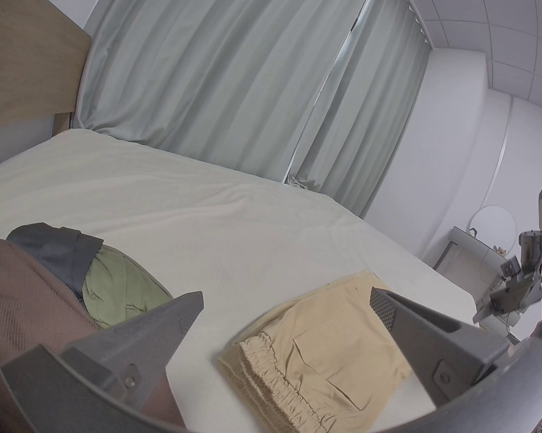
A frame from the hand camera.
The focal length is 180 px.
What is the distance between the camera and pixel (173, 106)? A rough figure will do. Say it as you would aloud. Seven hundred ninety-one millimetres
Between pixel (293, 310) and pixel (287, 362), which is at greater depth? Pixel (293, 310)
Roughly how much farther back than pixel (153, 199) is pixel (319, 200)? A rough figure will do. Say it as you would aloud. Eight hundred eighty-seven millimetres
